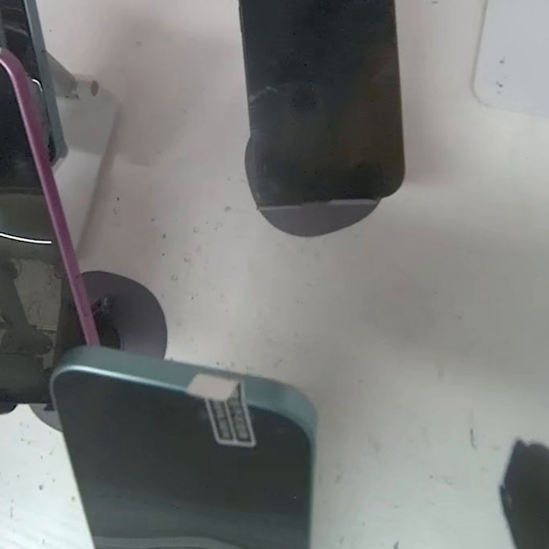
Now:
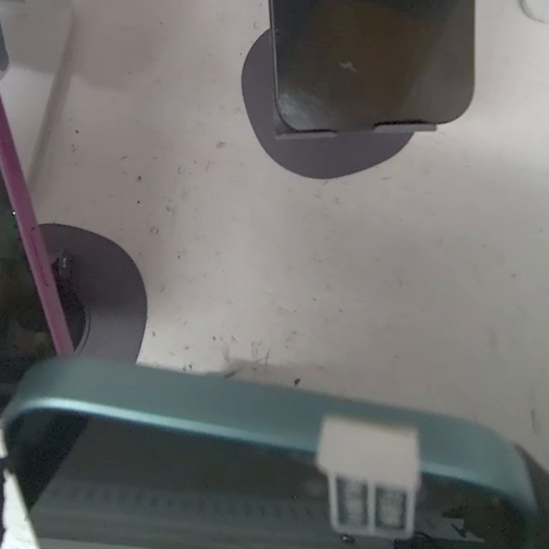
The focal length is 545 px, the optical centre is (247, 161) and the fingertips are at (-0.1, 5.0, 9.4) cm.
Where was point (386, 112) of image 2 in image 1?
[335, 191]
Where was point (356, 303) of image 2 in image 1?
[330, 337]
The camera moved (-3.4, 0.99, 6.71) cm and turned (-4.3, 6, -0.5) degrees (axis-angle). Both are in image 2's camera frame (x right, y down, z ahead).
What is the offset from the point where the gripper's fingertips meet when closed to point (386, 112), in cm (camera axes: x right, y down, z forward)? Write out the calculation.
In image 1: (335, 191)
Lens distortion: small
Corrected for the turn = (335, 191) rotated by (4.3, -6, 0.5) degrees = (277, 150)
Shift in x = 277 − 386 = -109 px
Pixels from centre = 277 − 247 = 30 px
Depth = (focal length × move right − pixels from centre × move ahead) ÷ shift = (545 × (-3.4) − 30 × 6.71) ÷ (-109) = (-1853 − 201.3) ÷ (-109) = -2054.3 ÷ (-109) = 18.8 cm
Right of the camera = (x − centre x) × depth ÷ focal length = (386 − 247) × 18.8 ÷ 545 = 4.8 cm
Down from the camera = (y − centre y) × depth ÷ focal length = (112 − 161) × 18.8 ÷ 545 = -1.7 cm
Offset = (right, down, depth) − fingertips = (4.8, -1.7, 18.8) − (-0.1, 5.0, 9.4) = (4.9, -6.7, 9.4) cm
Between the fingers? no
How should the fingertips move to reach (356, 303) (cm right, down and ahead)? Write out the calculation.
In image 1: (330, 337)
Lens distortion: small
Corrected for the turn = (330, 337) rotated by (4.3, -6, 0.5) degrees = (270, 292)
Shift in x = 270 − 356 = -86 px
Pixels from centre = 270 − 247 = 23 px
Depth = (focal length × move right − pixels from centre × move ahead) ÷ shift = (545 × (-3.4) − 23 × 6.71) ÷ (-86) = (-1853 − 154.33) ÷ (-86) = -2007.33 ÷ (-86) = 23.3 cm
Right of the camera ≈ 4.7 cm
Down from the camera ≈ 5.7 cm
Offset = (right, down, depth) − fingertips = (4.7, 5.7, 23.3) − (-0.1, 5.0, 9.4) = (4.8, 0.7, 13.9) cm
Between the fingers? no
